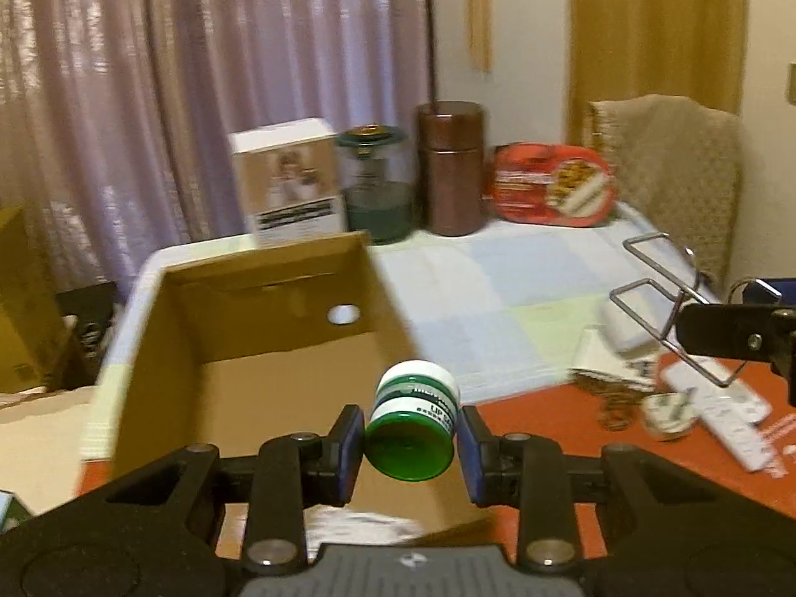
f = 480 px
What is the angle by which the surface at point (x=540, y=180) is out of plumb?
Roughly 16°
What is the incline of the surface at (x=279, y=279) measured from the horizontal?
Roughly 88°
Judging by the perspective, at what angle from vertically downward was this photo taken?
Roughly 56°
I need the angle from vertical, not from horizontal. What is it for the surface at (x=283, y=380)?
Roughly 89°
